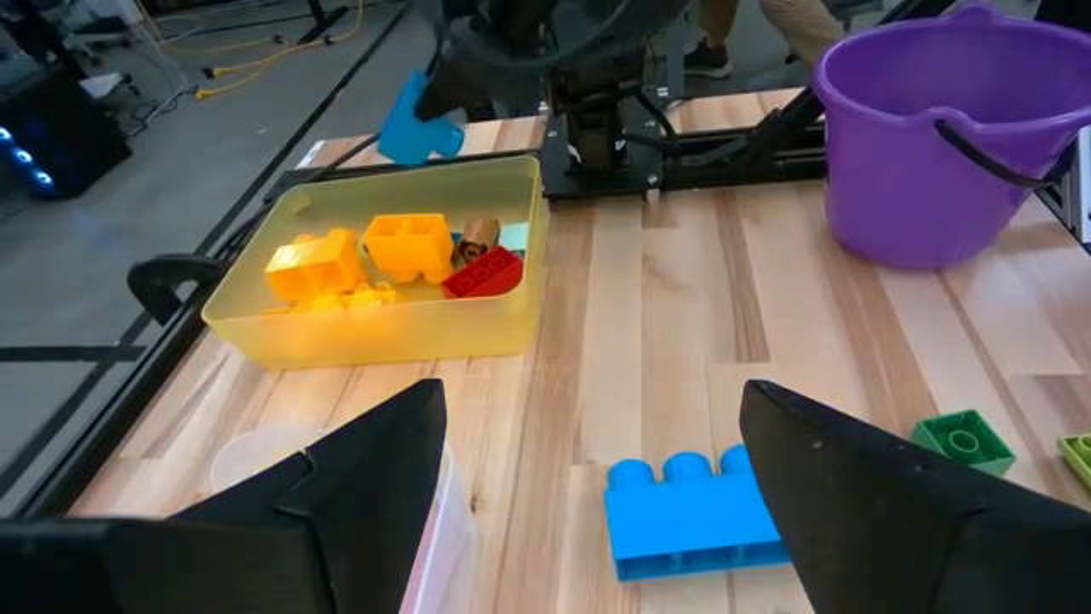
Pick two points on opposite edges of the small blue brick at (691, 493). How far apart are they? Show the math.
Physical span ≈ 6.1 cm
Opposite edges: (687, 452), (701, 570)
Span in pixels = √((701 − 687)² + (570 − 452)²) = 119 px
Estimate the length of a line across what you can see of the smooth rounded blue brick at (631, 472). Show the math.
Physical span ≈ 2.6 cm
Opposite edges: (607, 476), (652, 470)
Span in pixels = √((652 − 607)² + (476 − 470)²) = 45 px
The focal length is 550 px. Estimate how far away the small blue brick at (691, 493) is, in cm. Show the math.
Distance = focal length × physical span ÷ span in pixels = 550 × 6.1 ÷ 119 = 28.2 cm
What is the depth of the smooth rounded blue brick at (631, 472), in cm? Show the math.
Distance = focal length × physical span ÷ span in pixels = 550 × 2.6 ÷ 45 = 31.8 cm
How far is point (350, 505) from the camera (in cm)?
6.6
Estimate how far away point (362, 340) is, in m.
0.420
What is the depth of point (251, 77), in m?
3.851
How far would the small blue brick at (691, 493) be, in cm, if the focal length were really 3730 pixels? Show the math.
Distance = focal length × physical span ÷ span in pixels = 3730 × 6.1 ÷ 119 = 191.2 cm
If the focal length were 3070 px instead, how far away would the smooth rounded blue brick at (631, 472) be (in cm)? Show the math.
Distance = focal length × physical span ÷ span in pixels = 3070 × 2.6 ÷ 45 = 177.4 cm
